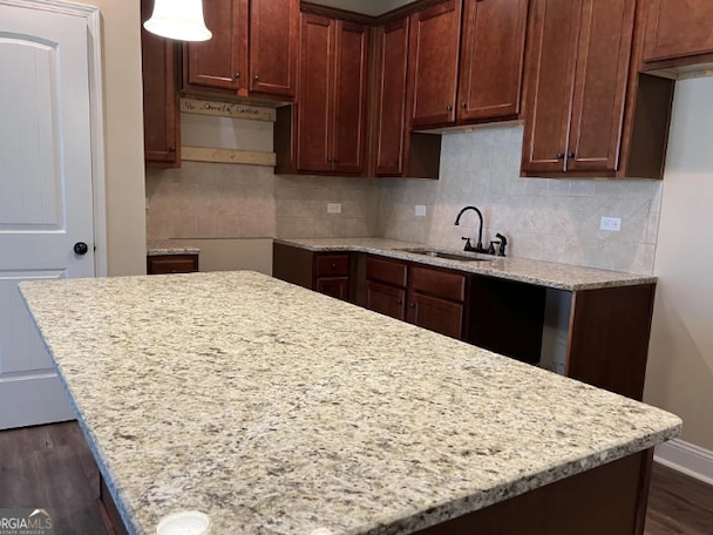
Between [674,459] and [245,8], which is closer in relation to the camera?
[674,459]

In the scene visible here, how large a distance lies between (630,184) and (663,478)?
4.92 ft

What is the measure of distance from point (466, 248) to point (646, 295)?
1284 millimetres

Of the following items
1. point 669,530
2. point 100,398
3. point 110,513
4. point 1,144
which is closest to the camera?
point 100,398

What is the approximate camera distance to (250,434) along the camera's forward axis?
0.81 meters

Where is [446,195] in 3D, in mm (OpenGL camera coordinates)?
(686, 552, -4170)

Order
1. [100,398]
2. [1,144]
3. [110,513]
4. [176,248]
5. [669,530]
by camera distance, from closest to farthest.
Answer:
[100,398], [110,513], [669,530], [1,144], [176,248]

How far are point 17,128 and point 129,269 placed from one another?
91 centimetres

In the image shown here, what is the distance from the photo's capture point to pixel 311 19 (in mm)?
3943

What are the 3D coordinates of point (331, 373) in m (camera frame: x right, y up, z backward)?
(-0.05, -0.22, -1.10)

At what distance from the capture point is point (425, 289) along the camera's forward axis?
343cm

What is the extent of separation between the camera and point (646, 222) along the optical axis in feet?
9.47

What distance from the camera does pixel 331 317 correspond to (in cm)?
160

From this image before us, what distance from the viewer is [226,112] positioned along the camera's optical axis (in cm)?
402

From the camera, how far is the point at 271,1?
368cm

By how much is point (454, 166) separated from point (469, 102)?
0.68m

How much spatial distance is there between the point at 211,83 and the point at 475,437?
3.29 meters

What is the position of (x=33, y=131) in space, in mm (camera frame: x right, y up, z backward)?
(-1666, 698, -2781)

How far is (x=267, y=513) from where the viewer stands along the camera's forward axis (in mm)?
611

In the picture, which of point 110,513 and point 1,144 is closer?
point 110,513

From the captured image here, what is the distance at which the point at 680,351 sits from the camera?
2.79 meters

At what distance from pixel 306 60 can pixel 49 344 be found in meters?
3.22

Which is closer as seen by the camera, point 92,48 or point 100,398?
point 100,398
